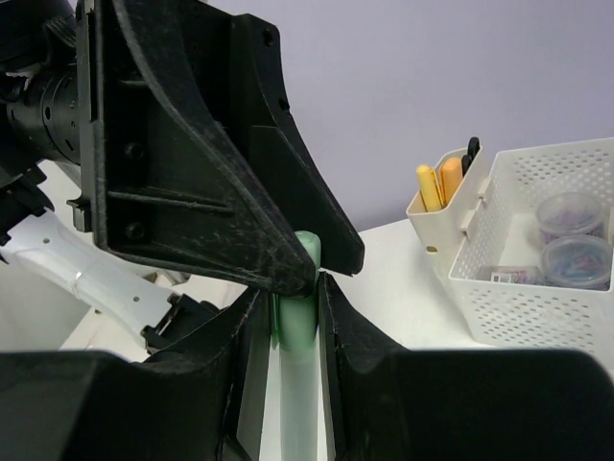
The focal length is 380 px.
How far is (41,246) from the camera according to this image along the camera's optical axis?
1.341 feet

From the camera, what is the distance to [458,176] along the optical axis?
35.9 cm

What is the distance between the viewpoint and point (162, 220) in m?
0.143

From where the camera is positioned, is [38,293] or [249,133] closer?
[249,133]

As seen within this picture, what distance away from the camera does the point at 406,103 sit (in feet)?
1.651

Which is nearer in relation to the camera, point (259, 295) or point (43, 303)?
point (259, 295)

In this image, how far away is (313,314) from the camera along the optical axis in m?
0.137

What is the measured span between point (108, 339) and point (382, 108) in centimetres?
69.6

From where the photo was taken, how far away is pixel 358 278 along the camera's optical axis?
550mm

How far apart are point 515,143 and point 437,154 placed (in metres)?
0.100

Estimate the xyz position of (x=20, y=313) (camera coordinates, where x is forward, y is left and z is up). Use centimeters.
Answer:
(114.9, 88.3, -24.5)

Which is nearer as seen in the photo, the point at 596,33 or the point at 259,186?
the point at 259,186

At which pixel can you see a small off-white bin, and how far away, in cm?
(436,229), 35.2 cm

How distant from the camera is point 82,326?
0.893 meters

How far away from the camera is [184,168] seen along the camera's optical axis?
133 mm

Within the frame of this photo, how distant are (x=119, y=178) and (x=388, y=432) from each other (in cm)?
12.8

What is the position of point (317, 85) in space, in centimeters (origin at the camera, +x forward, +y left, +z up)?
(51.1, -1.1, 19.9)

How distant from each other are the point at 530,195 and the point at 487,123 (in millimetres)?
113

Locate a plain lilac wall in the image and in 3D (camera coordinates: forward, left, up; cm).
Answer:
[460, 67], at (46.3, -18.7, 20.4)

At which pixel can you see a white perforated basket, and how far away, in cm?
(537, 309), 30.6 cm
